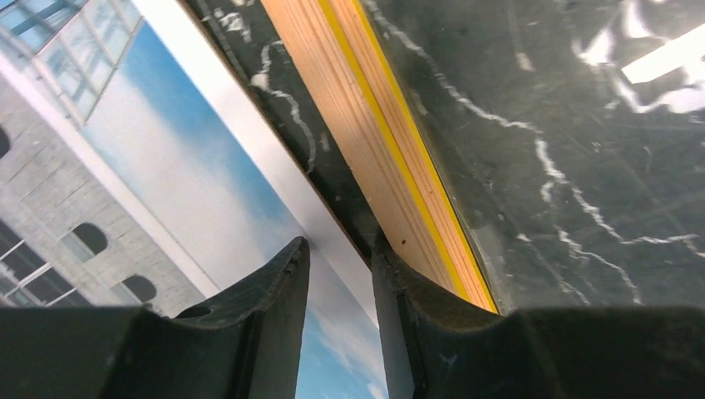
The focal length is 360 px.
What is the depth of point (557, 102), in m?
0.112
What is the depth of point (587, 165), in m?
0.118
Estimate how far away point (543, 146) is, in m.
0.119
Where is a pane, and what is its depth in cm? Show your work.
Position in the image: (47, 287)
Opposite edges: (41, 275), (55, 298)
Apparent size = √((55 - 41)² + (298 - 275)²) = 27 px
Physical size ≈ 1.5 cm
Distance = focal length × physical size / apparent size = 360 × 1.5 / 27 = 20.0 cm
